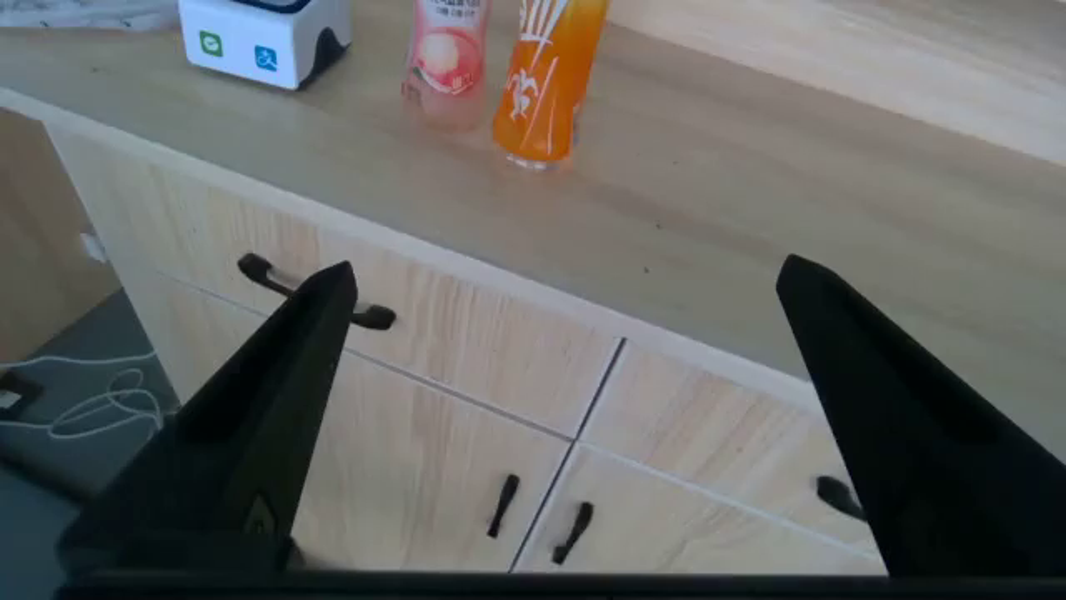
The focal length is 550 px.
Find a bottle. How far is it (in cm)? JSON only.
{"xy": [538, 102], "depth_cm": 37.4}
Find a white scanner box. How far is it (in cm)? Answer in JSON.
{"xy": [272, 42], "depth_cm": 41.5}
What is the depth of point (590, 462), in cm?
48.3
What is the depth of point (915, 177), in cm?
52.4
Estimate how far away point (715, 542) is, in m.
0.539
